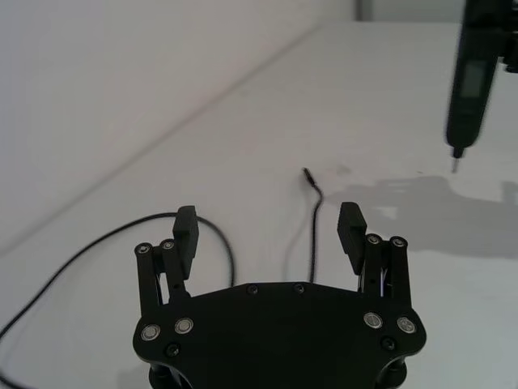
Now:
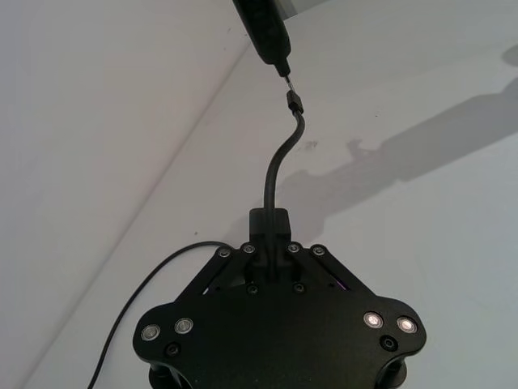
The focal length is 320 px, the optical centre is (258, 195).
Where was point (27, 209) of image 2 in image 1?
[85, 120]
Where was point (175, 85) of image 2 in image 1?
[263, 53]
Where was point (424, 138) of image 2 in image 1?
[505, 226]
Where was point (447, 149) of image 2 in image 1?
out of view
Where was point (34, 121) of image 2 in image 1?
[124, 38]
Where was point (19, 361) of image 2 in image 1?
[26, 257]
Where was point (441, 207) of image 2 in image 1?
[499, 308]
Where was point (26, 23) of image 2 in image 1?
out of view
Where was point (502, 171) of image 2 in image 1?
out of view
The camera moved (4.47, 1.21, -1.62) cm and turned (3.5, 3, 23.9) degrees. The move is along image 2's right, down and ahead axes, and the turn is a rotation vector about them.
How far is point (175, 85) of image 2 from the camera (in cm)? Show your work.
In image 1: (263, 53)
Lens distortion: small
With the camera's turn undone = (263, 53) rotated by (-3.5, -3, -23.9) degrees = (194, 88)
Disparity in x = 194 - 175 = 19 px
Pixels from centre = 194 - 258 = -64 px
Depth = (focal length * move right - pixels from centre * move ahead) / disparity = (320 * 4.47 - (-64) * (-1.62)) / 19 = (1430.4 - 103.68) / 19 = 1326.72 / 19 = 69.8 cm
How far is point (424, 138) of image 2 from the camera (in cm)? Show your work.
In image 1: (505, 226)
Lens distortion: small
With the camera's turn undone = (505, 226) rotated by (-3.5, -3, -23.9) degrees = (475, 148)
Disparity in x = 475 - 424 = 51 px
Pixels from centre = 475 - 258 = 217 px
Depth = (focal length * move right - pixels from centre * move ahead) / disparity = (320 * 4.47 - 217 * (-1.62)) / 51 = (1430.4 - (-351.54)) / 51 = 1781.94 / 51 = 34.9 cm
